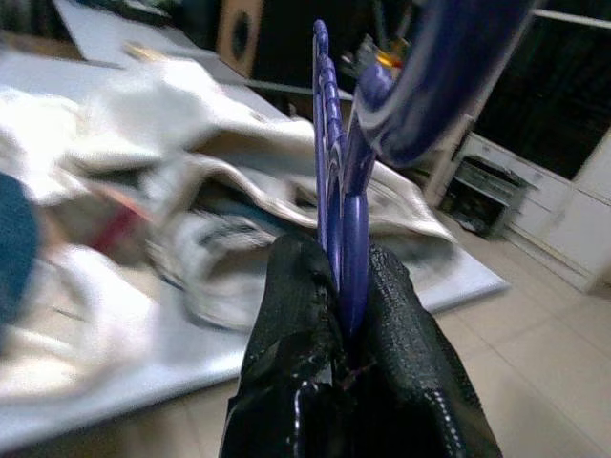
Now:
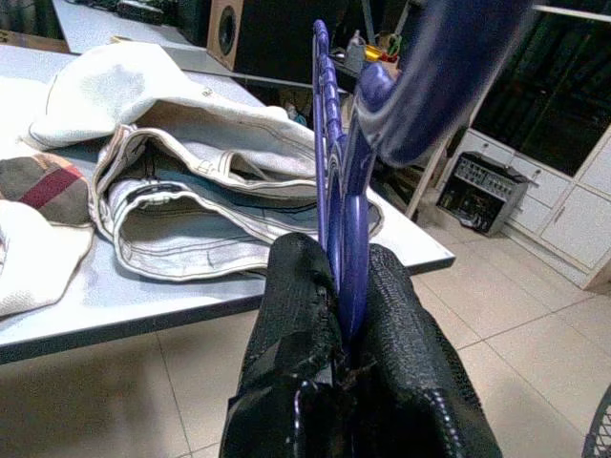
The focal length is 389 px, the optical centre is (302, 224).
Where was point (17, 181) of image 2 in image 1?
[78, 221]
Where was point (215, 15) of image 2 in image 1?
[227, 20]
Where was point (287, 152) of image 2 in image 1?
hidden
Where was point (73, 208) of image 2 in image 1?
[137, 249]
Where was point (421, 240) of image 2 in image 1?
[468, 266]
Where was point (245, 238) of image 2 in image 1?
hidden
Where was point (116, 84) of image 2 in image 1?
[161, 107]
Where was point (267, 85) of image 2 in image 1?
[284, 93]
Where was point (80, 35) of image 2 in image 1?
[92, 40]
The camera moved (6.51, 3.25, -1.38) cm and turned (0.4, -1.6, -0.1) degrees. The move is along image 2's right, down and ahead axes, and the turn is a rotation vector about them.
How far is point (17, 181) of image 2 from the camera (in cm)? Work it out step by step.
Same point in image 1: (78, 221)
Lens distortion: small
Without the rotation = (78, 221) rotated by (-0.4, 1.6, 0.1) degrees = (92, 223)
Shift in x = 92 - 17 = 75 px
Pixels from centre = 92 - 302 = -210 px
Depth = (focal length * move right - pixels from centre * move ahead) / shift = (389 * 6.51 - (-210) * (-1.38)) / 75 = (2532.39 - 289.8) / 75 = 2242.59 / 75 = 29.9 cm
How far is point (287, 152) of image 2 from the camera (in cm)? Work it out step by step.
Same point in image 1: hidden, so can't triangulate
Estimated depth: about 39.5 cm
